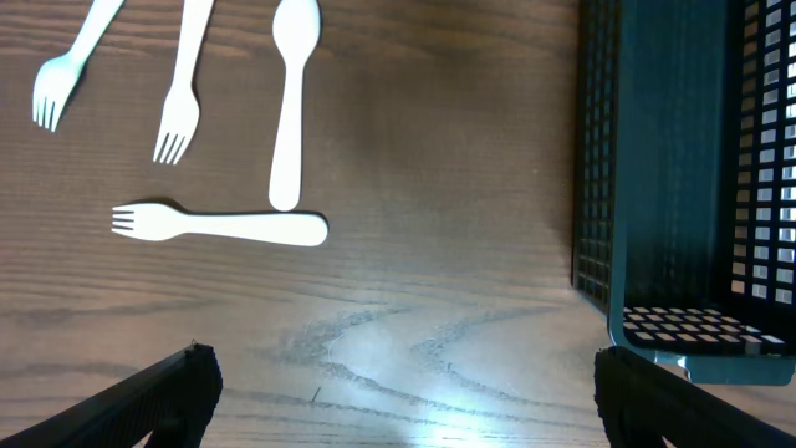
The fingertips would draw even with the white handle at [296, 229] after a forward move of 192 mm.
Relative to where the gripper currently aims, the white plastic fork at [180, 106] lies 160 mm to the left and 21 mm up.
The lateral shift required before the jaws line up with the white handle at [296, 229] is 75 mm to the left.
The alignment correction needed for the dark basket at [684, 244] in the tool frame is 207 mm to the right and 69 mm down.
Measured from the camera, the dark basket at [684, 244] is 291 mm away.
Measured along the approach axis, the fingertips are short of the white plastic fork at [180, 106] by 230 mm.
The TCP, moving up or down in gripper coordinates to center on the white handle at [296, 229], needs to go 61 mm down.
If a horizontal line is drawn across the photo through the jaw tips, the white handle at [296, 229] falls above it.
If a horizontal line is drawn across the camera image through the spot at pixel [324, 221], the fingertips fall below it.
